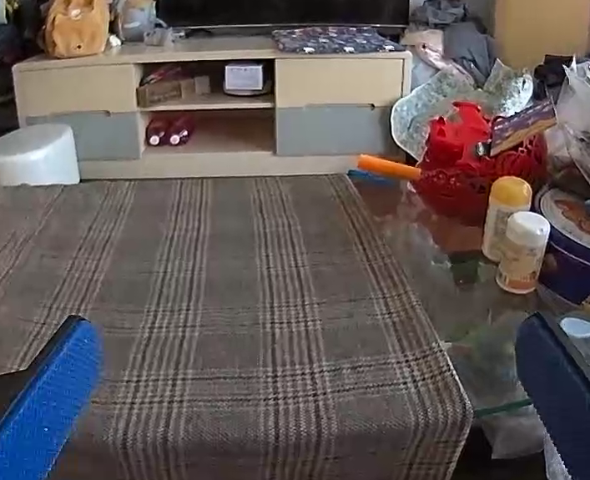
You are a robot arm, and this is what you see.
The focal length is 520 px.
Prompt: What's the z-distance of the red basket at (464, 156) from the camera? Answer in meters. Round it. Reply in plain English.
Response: 0.7 m from the camera.

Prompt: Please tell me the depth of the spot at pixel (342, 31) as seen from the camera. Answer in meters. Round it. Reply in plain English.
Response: 1.9 m.

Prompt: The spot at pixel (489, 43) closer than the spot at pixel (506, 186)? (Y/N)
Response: N

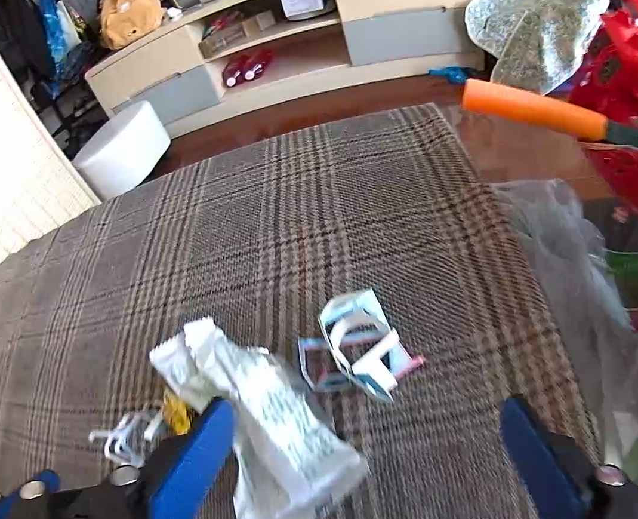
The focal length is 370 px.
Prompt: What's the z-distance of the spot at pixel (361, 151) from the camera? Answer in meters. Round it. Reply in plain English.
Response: 0.3 m from the camera.

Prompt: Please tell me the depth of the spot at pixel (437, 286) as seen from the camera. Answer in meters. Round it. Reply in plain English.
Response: 0.2 m.

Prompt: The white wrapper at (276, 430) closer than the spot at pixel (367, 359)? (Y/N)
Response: Y

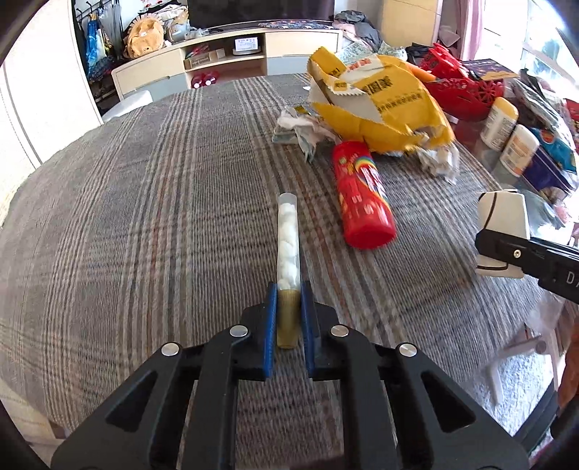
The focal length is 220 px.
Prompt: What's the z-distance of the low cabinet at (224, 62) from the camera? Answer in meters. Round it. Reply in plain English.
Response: 1.0 m from the camera.

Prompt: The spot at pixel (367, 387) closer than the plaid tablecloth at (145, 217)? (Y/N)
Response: Y

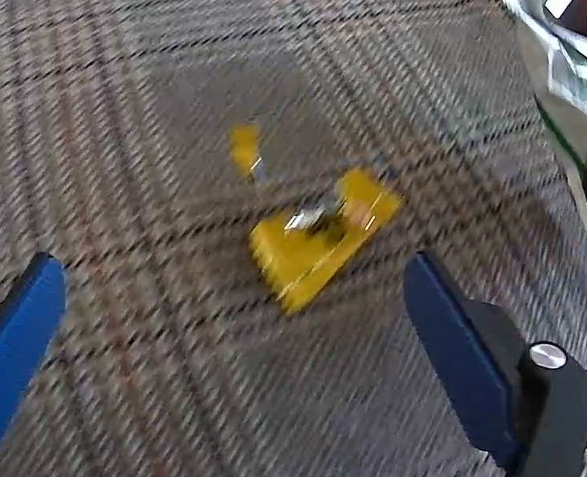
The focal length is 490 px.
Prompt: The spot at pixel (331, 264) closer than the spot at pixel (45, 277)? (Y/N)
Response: N

